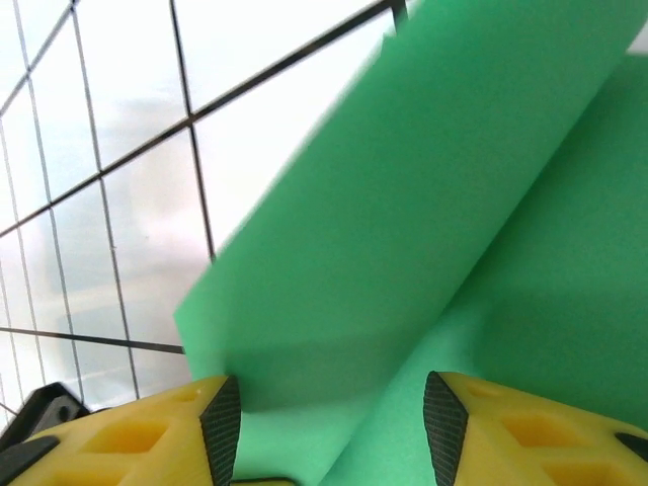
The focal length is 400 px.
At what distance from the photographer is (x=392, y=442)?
11.8cm

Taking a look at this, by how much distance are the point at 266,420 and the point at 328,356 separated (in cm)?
2.6

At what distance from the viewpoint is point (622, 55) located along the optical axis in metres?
0.072

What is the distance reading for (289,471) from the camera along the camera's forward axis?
0.114 m

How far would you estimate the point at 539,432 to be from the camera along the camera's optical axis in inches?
2.73

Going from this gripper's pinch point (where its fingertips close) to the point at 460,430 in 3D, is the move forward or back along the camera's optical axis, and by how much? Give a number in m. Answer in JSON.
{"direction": "back", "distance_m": 0.023}

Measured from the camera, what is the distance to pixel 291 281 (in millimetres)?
82

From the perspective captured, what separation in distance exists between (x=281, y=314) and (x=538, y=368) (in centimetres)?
6.0

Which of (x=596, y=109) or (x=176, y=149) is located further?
(x=176, y=149)

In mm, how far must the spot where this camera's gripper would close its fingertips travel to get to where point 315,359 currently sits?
10

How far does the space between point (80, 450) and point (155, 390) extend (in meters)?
0.173

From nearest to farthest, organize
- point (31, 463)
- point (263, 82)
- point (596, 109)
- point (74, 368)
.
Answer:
point (31, 463)
point (596, 109)
point (263, 82)
point (74, 368)

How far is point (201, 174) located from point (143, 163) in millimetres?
51

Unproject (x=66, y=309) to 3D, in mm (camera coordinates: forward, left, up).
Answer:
(301, 195, -47)

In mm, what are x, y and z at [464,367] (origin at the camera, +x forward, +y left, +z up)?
(102, -36, -31)

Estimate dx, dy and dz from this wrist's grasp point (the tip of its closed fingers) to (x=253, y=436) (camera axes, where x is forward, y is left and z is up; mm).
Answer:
(13, 21, -16)

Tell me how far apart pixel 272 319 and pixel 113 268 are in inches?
7.35

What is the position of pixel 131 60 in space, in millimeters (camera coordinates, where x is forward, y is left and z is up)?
(193, 94, 91)

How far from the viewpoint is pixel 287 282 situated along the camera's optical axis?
8.2 centimetres

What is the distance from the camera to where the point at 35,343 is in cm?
36.9

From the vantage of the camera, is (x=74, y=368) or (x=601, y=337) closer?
(x=601, y=337)

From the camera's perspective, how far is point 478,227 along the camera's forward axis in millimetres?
85

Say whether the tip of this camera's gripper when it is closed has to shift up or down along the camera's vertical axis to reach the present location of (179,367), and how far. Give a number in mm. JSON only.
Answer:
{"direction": "down", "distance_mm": 25}

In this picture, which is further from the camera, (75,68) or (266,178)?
(75,68)

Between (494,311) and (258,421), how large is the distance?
0.065 meters

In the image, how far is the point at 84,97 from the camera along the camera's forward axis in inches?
9.21

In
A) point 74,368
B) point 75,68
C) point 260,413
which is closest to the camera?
point 260,413
